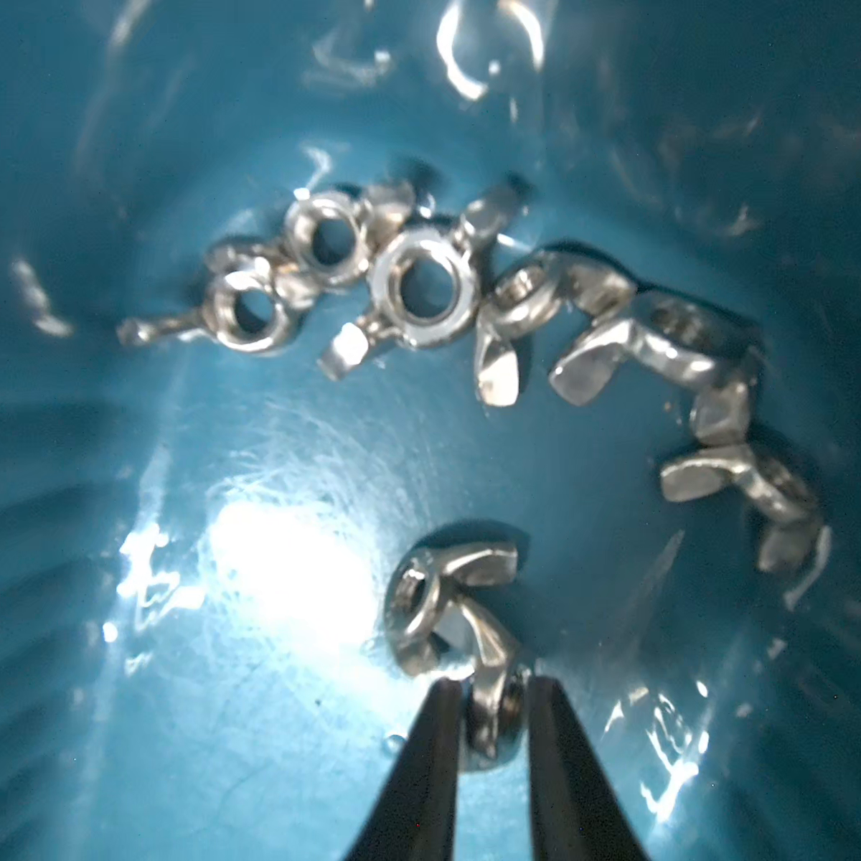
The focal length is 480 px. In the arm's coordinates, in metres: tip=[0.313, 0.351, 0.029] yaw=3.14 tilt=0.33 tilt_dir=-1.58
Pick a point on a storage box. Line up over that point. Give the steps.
Storage box: pixel (36, 521)
Going straight down, the gripper lands at: (496, 703)
Gap right in the picture ≈ -0.085 m
Gap up in the picture ≈ 0.035 m
Picture right, in the arm's axes = (cos(yaw), sin(yaw)) = (cos(3.14), sin(3.14)) = (-1.000, 0.002)
Picture up, in the arm's axes = (-sin(yaw), cos(yaw)) = (-0.002, -1.000)
Move = gap right × picture right + gap up × picture up = -0.085 × (-1.000, 0.002) + 0.035 × (-0.002, -1.000) = (0.085, -0.035) m
Goal = tip + move = (0.313, 0.351) + (0.085, -0.035) = (0.398, 0.316) m
Length of the move = √(0.085² + (-0.035)²) = 0.092 m
Already lined up (within 0.02 m)? 0.092 ≥ 0.02, so no
